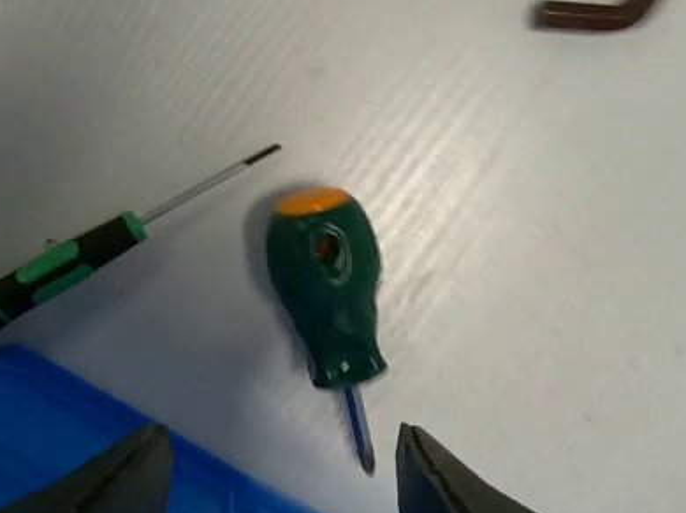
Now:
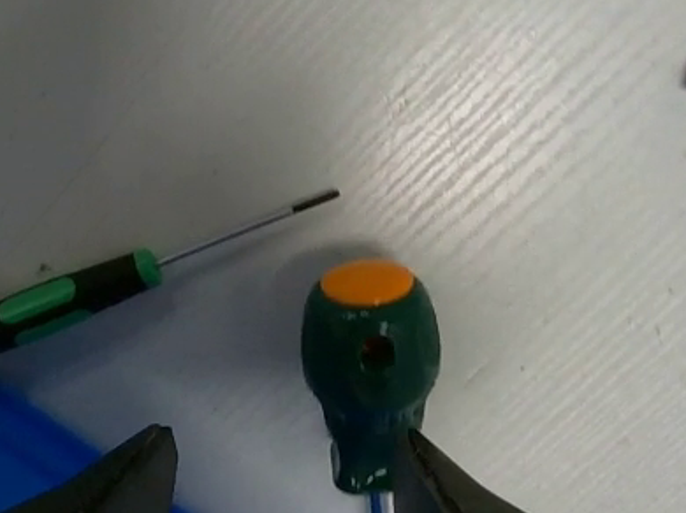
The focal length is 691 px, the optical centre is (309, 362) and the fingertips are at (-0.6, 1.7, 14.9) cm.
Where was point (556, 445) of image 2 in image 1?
[500, 343]
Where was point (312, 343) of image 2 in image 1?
[274, 256]
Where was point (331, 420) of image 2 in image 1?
[300, 325]
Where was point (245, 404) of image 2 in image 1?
[230, 337]
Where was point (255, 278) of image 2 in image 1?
[225, 224]
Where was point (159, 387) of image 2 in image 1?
[156, 330]
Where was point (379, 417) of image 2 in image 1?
[337, 309]
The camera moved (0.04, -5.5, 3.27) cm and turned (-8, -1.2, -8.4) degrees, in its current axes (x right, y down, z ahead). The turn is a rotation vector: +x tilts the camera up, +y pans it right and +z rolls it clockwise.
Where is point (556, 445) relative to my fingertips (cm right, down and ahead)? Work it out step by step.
Match in image 1: (500, 343)
Lens distortion: small
Without the rotation = (500, 343) rotated by (8, 1.2, 8.4) degrees = (526, 275)
Shift in y = 275 - 445 = -170 px
Pixels from centre = 275 - 362 = -87 px
Depth = (focal length × move down - pixels from centre × move ahead) / shift = (691 × (-5.5) - (-87) × 3.27) / (-170) = (-3800.5 - (-284.49)) / (-170) = -3516.01 / (-170) = 20.7 cm
Right of the camera = (x - centre x) × depth / focal length = (556 - 309) × 20.7 / 691 = 7.4 cm
Down from the camera = (y - centre y) × depth / focal length = (445 - 362) × 20.7 / 691 = 2.5 cm
Offset = (right, down, depth) - fingertips = (7.4, 2.5, 20.7) - (-0.6, 1.7, 14.9) = (8.0, 0.8, 5.8) cm
Between the fingers? no
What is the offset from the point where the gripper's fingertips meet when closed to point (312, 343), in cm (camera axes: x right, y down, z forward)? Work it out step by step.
Match in image 1: (274, 256)
Lens distortion: small
Without the rotation = (274, 256) rotated by (8, 1.2, 8.4) degrees = (311, 152)
Shift in y = 152 - 343 = -191 px
Pixels from centre = 152 - 362 = -210 px
Depth = (focal length × move down - pixels from centre × move ahead) / shift = (691 × (-5.5) - (-210) × 3.27) / (-191) = (-3800.5 - (-686.7)) / (-191) = -3113.8 / (-191) = 16.3 cm
Right of the camera = (x - centre x) × depth / focal length = (312 - 309) × 16.3 / 691 = 0.1 cm
Down from the camera = (y - centre y) × depth / focal length = (343 - 362) × 16.3 / 691 = -0.4 cm
Offset = (right, down, depth) - fingertips = (0.1, -0.4, 16.3) - (-0.6, 1.7, 14.9) = (0.7, -2.1, 1.4) cm
Between the fingers? no
